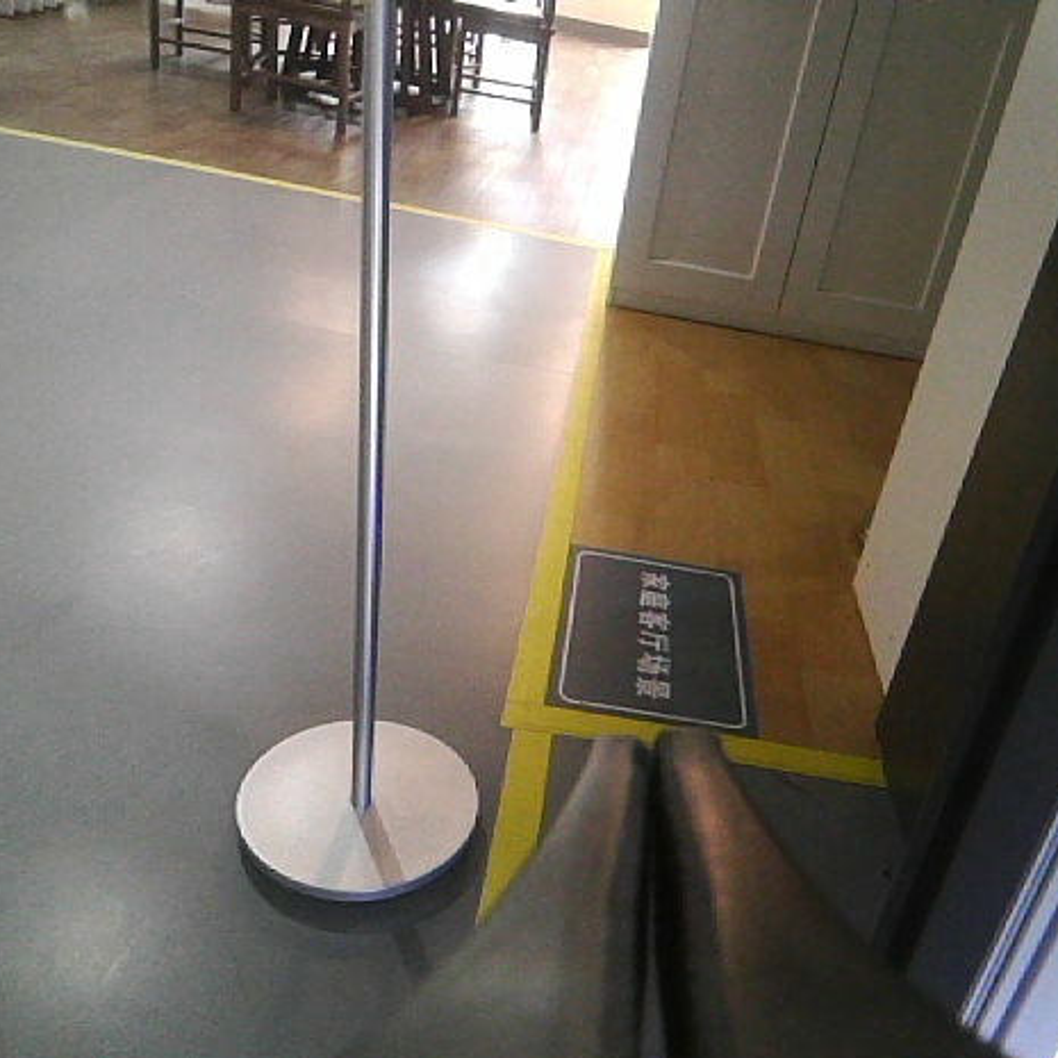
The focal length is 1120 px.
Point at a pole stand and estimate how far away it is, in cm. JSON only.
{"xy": [306, 836], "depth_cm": 128.6}
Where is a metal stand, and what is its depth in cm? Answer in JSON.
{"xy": [378, 840], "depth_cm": 129.6}
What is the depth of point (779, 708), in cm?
170.6
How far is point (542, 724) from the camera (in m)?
1.58
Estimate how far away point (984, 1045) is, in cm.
6.4
